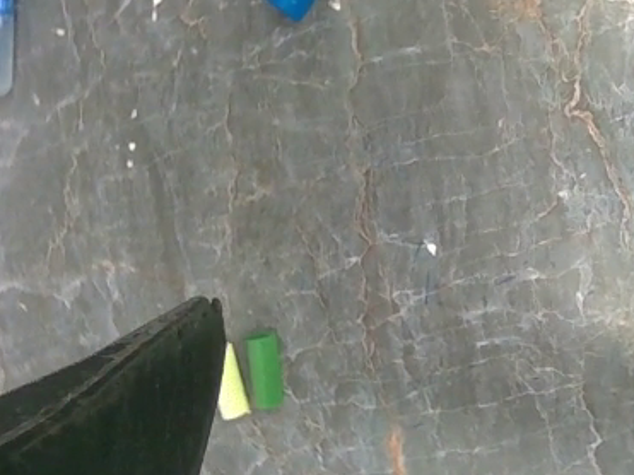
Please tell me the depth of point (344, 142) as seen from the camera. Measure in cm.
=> about 30.7 cm
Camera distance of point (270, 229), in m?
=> about 0.317 m
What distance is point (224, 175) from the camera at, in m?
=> about 0.318 m
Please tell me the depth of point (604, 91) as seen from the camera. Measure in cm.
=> about 28.2 cm
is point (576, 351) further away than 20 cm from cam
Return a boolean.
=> true
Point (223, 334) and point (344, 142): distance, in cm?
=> about 16.4 cm
